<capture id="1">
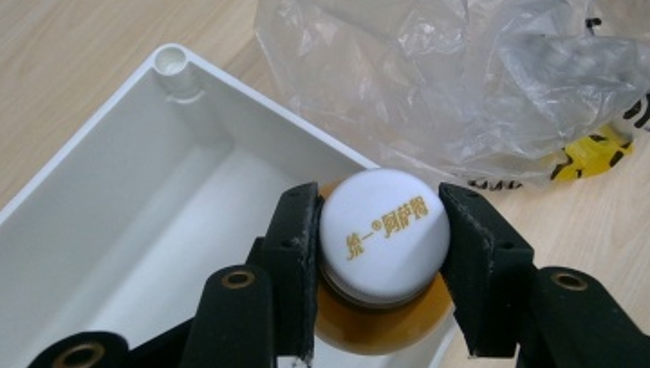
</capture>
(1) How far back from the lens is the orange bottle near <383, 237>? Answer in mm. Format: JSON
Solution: {"result_mm": 90}
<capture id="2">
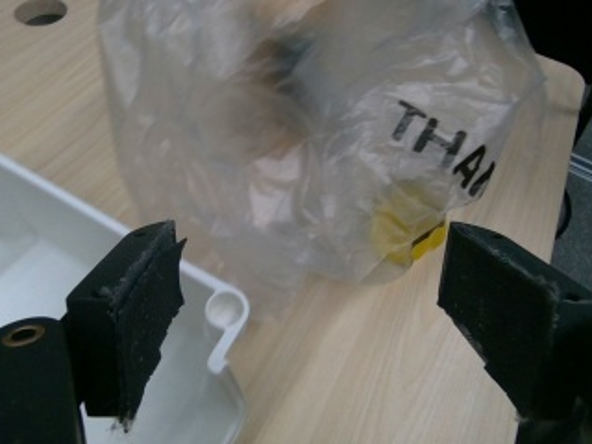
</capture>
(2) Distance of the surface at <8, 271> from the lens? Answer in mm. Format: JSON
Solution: {"result_mm": 248}
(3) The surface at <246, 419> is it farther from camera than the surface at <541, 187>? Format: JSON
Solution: {"result": false}
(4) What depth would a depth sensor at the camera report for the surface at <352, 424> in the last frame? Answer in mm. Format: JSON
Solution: {"result_mm": 231}
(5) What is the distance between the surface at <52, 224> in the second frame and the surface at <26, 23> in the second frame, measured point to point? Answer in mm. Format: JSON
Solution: {"result_mm": 295}
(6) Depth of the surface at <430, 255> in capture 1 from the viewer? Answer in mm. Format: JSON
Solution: {"result_mm": 89}
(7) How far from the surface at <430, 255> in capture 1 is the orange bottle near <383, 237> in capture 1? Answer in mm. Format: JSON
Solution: {"result_mm": 12}
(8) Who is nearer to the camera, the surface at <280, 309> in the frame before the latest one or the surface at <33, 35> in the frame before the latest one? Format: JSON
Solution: {"result": "surface at <280, 309> in the frame before the latest one"}
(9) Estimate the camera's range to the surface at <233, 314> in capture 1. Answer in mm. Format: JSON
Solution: {"result_mm": 62}
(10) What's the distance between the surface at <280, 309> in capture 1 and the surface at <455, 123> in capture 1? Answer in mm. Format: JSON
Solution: {"result_mm": 157}
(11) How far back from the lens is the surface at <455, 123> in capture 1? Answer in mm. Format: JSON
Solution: {"result_mm": 202}
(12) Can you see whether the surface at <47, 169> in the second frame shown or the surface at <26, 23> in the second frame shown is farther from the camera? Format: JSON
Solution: {"result": "surface at <26, 23> in the second frame shown"}
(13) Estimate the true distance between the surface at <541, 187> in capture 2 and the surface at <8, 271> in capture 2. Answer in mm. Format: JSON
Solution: {"result_mm": 407}
